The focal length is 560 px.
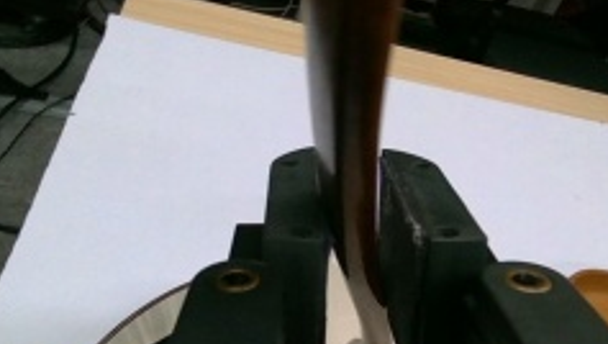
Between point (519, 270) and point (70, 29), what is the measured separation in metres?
1.66

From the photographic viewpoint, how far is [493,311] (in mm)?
68

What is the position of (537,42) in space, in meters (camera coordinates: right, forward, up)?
(0.494, 1.179, 0.273)

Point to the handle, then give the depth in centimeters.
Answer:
(355,44), 6.6 centimeters

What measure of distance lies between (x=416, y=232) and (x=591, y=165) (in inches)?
14.60

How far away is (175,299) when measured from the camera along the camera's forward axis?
187mm

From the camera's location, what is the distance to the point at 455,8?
1199 millimetres

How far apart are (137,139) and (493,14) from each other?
0.93m

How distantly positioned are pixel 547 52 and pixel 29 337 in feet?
3.83

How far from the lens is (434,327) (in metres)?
0.08

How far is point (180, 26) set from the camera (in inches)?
17.20

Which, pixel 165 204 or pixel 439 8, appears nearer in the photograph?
pixel 165 204

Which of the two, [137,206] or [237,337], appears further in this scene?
[137,206]

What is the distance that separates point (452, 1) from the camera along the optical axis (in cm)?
123.2

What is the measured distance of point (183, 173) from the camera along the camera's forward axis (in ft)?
0.92

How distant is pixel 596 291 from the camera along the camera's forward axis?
0.29 meters

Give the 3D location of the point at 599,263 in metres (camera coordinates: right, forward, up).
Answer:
(0.171, 0.315, -0.053)

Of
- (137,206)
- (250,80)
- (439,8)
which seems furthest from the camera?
(439,8)
